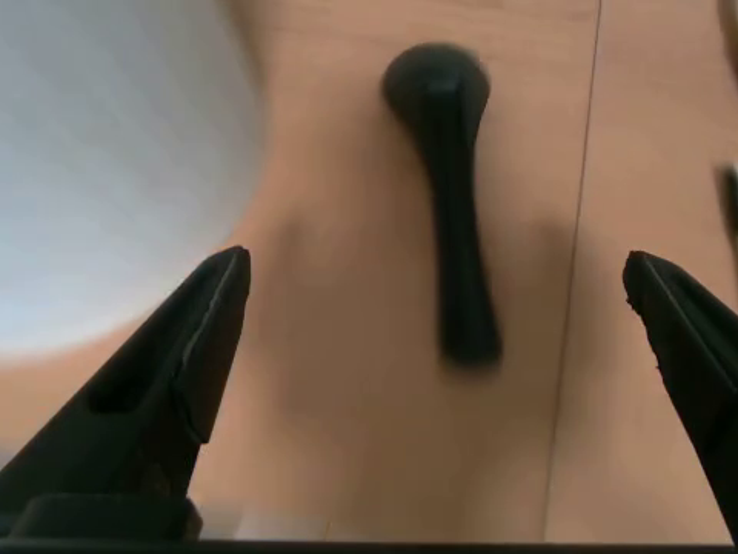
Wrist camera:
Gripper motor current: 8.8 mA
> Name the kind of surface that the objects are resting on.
A light brown, wood-like surface
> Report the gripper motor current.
8.8 mA
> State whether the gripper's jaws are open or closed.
The gripper's jaws are open.
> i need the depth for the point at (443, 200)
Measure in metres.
0.218 meters.
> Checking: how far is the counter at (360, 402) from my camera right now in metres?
0.190 meters.
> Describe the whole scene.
A slim black object with a rounded, wider end lies on a light brown, wood-like surface, between two dark gripper fingers. A large, pale, round-edged object fills the upper left, and parts of other dark items show at the right edge. The picture is rather blurry.
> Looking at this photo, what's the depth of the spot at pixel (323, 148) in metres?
0.245 meters.
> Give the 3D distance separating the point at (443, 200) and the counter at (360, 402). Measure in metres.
0.093 meters.
